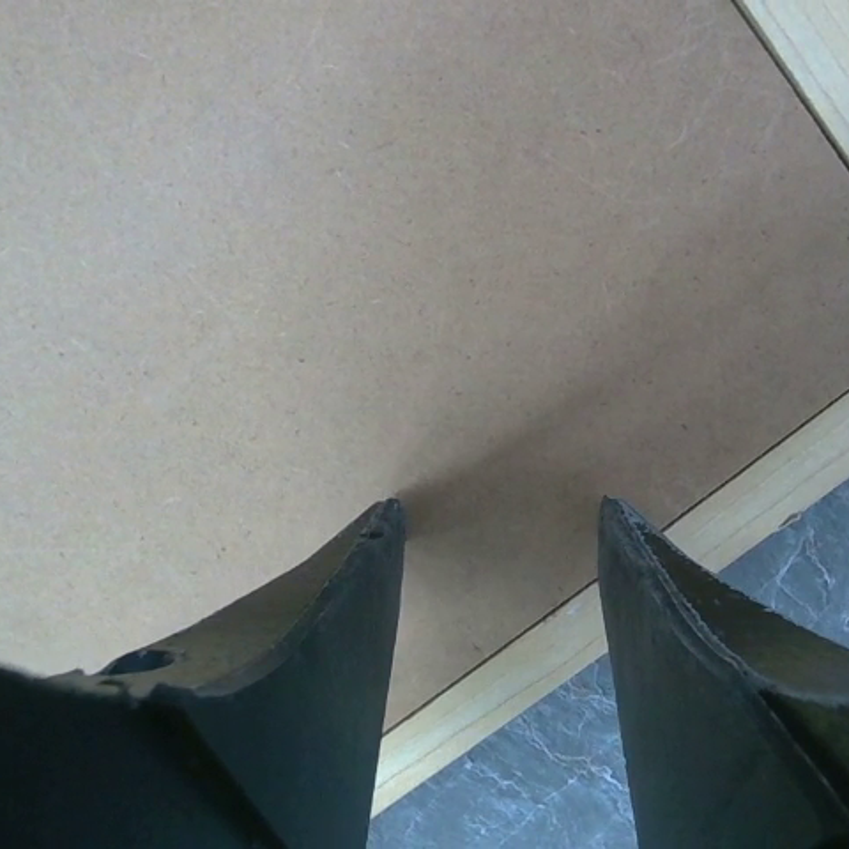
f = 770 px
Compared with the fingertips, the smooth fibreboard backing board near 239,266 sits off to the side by five centimetres to the left.
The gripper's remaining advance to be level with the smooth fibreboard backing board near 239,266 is four centimetres.
